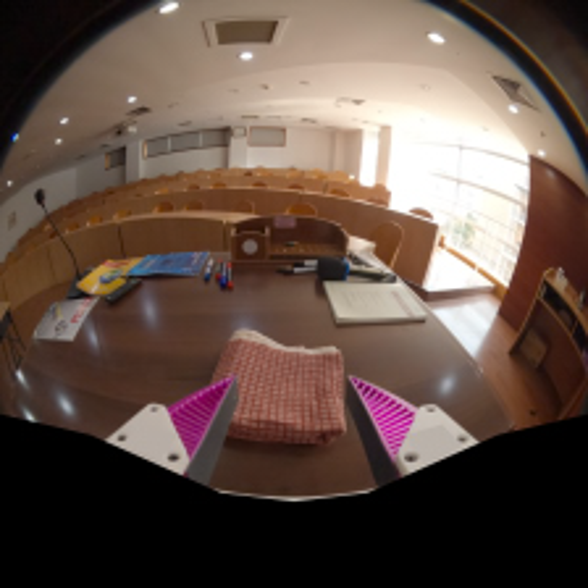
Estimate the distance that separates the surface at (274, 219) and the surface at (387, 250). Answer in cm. 167.3 cm
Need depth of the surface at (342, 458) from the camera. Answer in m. 0.246 m
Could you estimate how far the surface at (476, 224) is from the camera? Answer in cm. 324.5 cm
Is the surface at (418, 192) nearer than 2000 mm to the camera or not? no
